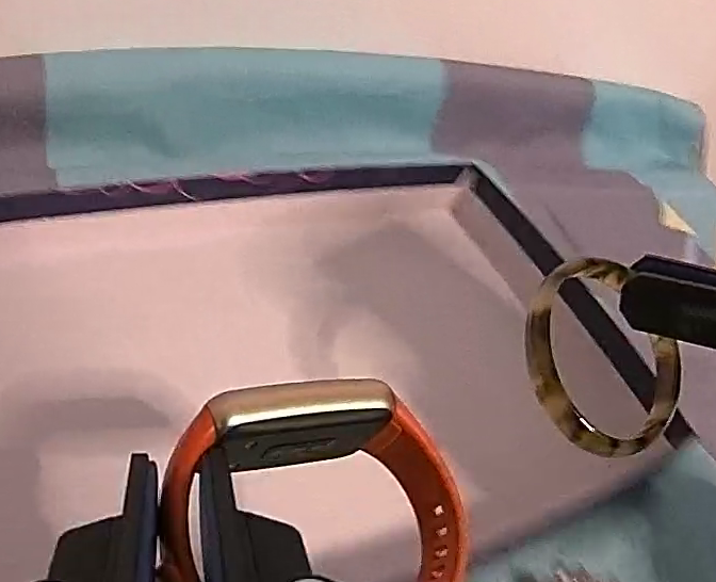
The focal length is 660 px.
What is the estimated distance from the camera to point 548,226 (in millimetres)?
385

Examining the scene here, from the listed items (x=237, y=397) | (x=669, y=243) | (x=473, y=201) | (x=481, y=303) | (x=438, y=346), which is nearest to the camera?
(x=237, y=397)

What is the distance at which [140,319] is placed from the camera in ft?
0.795

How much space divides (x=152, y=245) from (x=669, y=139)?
0.530m

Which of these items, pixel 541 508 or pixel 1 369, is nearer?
pixel 1 369

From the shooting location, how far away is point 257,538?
0.094m

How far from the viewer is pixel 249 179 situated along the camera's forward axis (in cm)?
28.5

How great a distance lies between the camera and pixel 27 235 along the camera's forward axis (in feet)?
0.791

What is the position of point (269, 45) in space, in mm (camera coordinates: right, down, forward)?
(-46, -144, 364)

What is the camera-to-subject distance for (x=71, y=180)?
0.323 meters

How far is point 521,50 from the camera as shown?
0.462m

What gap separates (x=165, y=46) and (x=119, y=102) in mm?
43

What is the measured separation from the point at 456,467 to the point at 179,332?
118 millimetres

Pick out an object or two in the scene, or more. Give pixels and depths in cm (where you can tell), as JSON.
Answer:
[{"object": "orange watch", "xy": [424, 468], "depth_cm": 14.3}, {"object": "bangle", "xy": [540, 351]}]

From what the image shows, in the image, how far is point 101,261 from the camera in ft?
0.844

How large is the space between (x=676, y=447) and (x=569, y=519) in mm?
55

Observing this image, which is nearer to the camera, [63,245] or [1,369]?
[1,369]

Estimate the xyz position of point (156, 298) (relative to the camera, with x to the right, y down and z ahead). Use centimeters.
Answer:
(-8.0, 0.3, 25.2)
